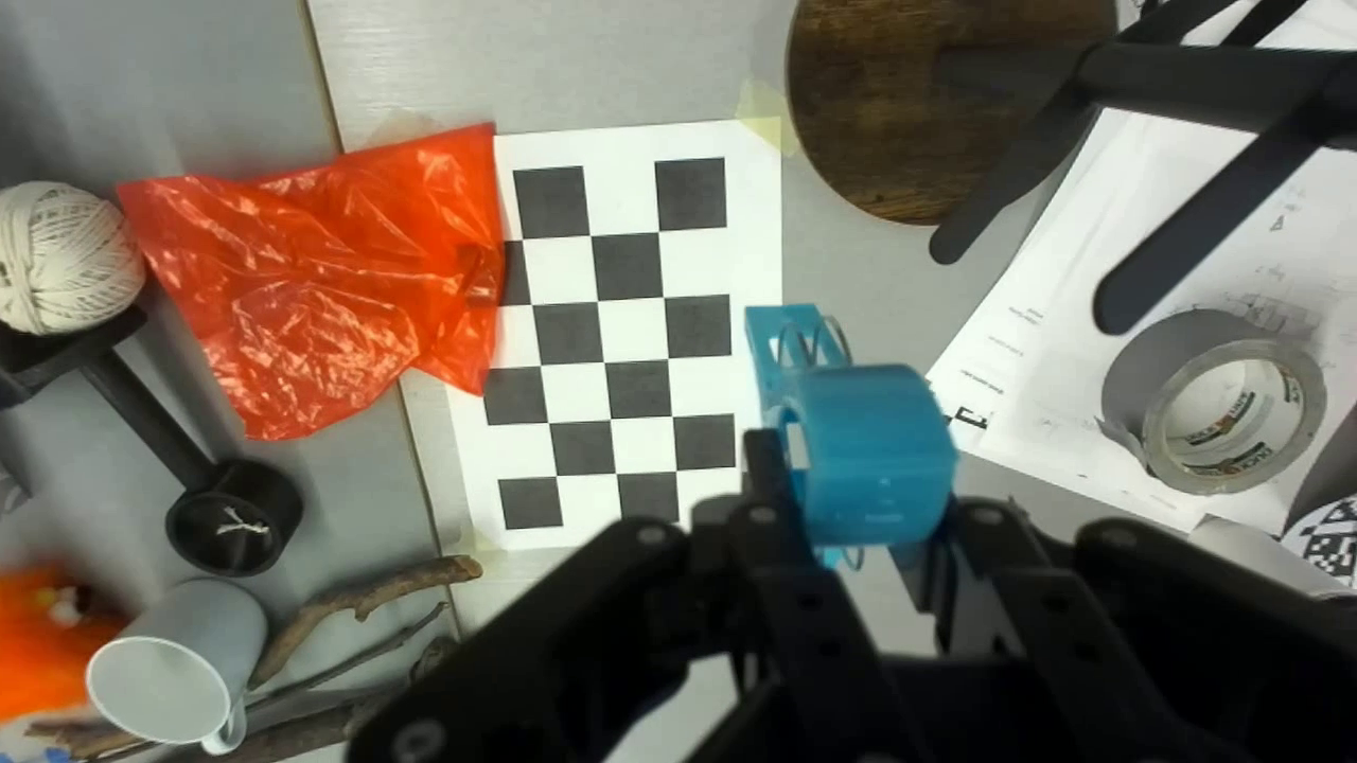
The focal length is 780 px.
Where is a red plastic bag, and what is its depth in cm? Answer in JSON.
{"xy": [327, 266], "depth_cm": 43.8}
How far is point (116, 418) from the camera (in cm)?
49.6
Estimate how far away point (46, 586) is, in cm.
53.0
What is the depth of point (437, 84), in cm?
42.3
